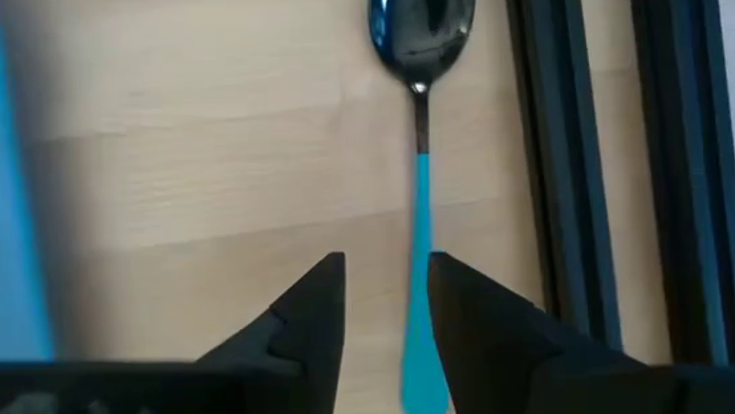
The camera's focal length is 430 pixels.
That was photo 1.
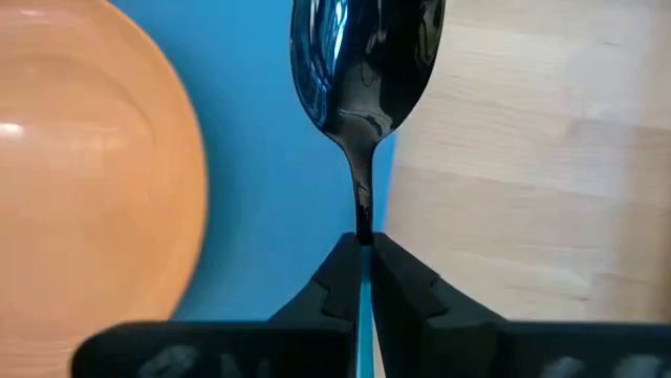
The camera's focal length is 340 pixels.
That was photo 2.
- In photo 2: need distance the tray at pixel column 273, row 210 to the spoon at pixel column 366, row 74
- 14.3 cm.
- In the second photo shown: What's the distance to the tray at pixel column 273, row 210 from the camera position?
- 21.9 cm.
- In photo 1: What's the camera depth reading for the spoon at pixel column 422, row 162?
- 18.3 cm.
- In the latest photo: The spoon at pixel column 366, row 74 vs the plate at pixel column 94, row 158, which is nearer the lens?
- The spoon.
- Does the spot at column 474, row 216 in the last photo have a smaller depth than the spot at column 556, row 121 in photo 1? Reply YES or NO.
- NO.
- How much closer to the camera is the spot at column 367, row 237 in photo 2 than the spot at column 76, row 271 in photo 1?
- 7.4 cm.
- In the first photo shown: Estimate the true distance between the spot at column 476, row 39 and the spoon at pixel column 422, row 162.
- 6.0 cm.
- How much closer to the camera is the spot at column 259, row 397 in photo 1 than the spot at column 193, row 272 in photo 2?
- 18.5 cm.
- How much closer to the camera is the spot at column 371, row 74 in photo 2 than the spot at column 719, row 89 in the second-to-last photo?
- 8.9 cm.
